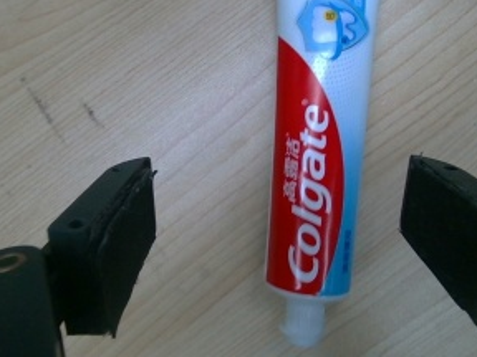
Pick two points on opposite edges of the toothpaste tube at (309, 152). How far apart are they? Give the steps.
True size: about 3.8 cm
Edges: (274, 151), (361, 154)
Size in the image = sqrt((361 - 274)^2 + (154 - 151)^2) = 87 px
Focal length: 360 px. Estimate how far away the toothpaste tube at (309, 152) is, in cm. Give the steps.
Distance = focal length * true size / size in the image = 360 * 3.8 / 87 = 15.7 cm
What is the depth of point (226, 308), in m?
0.185
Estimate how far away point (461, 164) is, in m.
0.171
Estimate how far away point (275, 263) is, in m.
0.160
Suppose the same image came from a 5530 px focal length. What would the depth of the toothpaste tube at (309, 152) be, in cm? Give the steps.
Distance = focal length * true size / size in the image = 5530 * 3.8 / 87 = 241.5 cm
